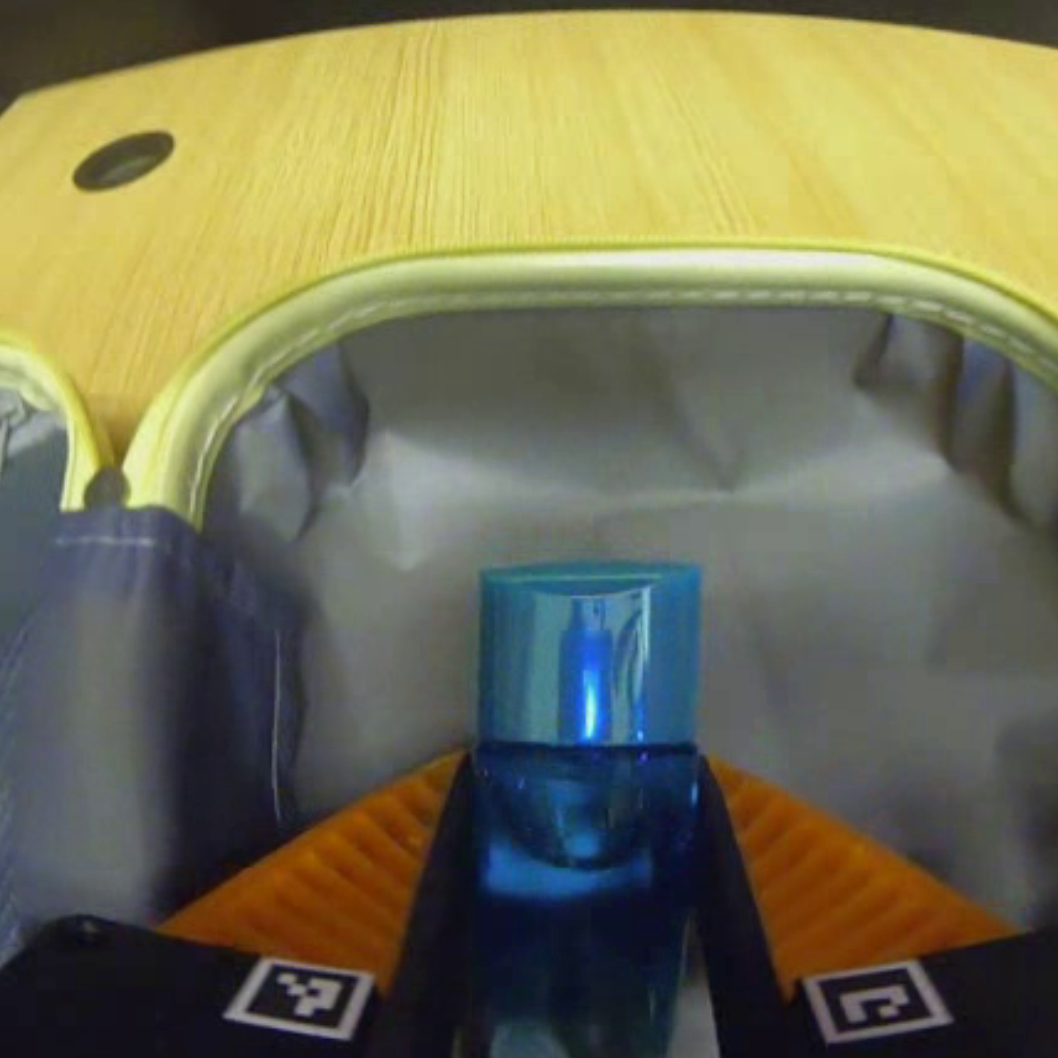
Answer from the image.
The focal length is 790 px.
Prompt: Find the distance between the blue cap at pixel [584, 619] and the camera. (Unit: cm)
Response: 13.5 centimetres

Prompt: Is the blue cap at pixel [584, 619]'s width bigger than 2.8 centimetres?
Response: yes

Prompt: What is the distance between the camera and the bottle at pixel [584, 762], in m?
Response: 0.125 metres

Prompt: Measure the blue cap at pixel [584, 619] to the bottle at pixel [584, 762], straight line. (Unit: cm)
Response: 2.9 centimetres

